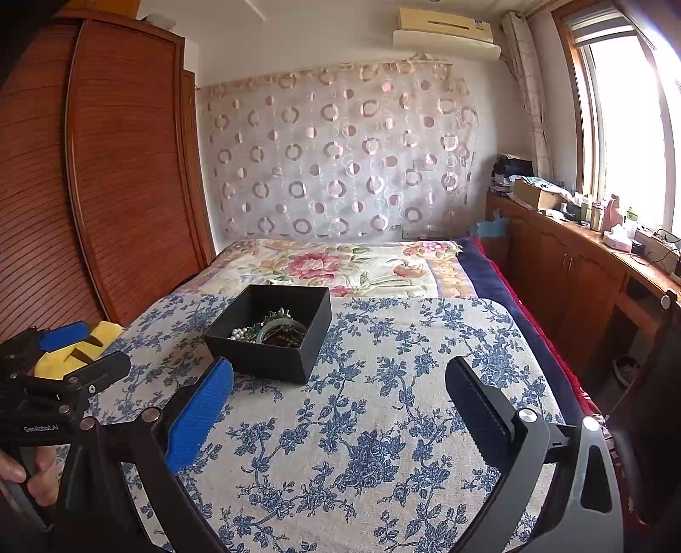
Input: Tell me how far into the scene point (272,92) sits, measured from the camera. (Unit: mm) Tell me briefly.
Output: The camera is 1669 mm from point (272,92).
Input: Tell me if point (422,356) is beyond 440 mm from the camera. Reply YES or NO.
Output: NO
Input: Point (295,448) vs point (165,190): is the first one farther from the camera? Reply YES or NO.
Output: NO
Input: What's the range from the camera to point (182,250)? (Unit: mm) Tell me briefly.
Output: About 1203 mm.
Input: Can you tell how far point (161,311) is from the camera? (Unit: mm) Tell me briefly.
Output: Its depth is about 442 mm.
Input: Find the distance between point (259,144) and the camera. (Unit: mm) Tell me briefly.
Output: About 1894 mm.
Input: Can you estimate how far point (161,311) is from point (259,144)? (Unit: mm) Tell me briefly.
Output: That's roughly 1933 mm.
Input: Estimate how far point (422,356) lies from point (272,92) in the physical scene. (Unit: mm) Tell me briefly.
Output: Somewhere around 2265 mm.
